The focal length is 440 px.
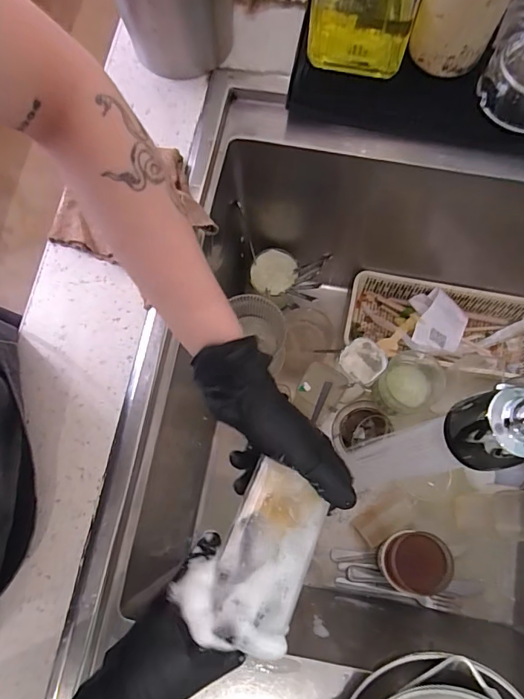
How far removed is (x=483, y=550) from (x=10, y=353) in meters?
0.677

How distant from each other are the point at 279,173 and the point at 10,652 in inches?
23.12

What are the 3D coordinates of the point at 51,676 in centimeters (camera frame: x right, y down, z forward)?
(-17.3, 27.1, 33.2)

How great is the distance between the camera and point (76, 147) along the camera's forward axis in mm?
276

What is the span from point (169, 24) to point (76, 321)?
311mm

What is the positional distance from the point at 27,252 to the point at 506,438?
58.07 inches

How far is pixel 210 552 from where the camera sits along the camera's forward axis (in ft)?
0.954

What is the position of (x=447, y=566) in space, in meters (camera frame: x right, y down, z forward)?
(0.234, 0.278, 0.522)

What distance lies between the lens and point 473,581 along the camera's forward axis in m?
0.603

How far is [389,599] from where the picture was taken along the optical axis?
59.4cm

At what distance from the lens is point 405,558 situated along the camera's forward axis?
539 millimetres

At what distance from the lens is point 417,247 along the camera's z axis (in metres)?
0.717

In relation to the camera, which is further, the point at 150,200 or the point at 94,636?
the point at 94,636

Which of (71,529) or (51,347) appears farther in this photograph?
(51,347)

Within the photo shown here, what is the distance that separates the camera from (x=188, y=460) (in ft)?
2.134

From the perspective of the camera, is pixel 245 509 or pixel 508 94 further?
pixel 508 94

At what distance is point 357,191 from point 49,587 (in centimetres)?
56.6

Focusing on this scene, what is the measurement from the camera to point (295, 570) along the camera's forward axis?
0.283 meters

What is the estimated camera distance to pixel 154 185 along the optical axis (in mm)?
291

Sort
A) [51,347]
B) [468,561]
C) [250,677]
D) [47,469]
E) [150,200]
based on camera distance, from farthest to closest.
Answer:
[468,561], [51,347], [47,469], [250,677], [150,200]

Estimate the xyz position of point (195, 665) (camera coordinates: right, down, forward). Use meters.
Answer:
(-0.040, 0.196, 0.247)

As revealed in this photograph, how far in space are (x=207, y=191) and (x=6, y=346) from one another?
257mm

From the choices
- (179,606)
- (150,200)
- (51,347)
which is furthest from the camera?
(51,347)
